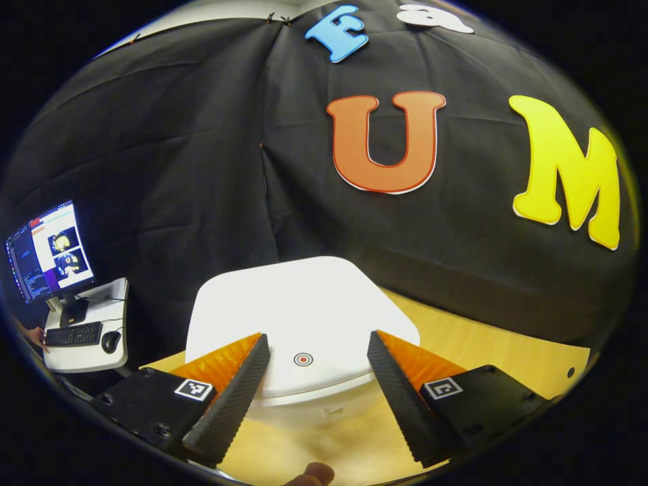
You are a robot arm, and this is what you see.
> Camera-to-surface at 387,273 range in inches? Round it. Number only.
21
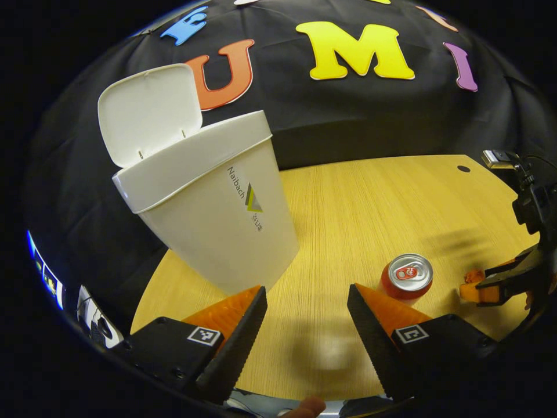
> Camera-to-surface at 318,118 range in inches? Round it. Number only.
19
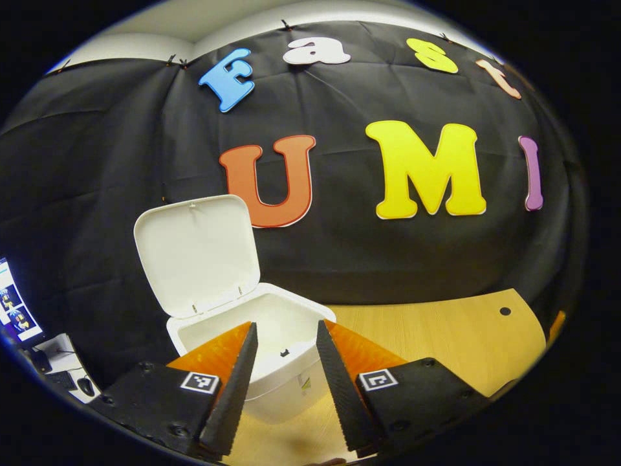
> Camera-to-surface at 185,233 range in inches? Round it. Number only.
9
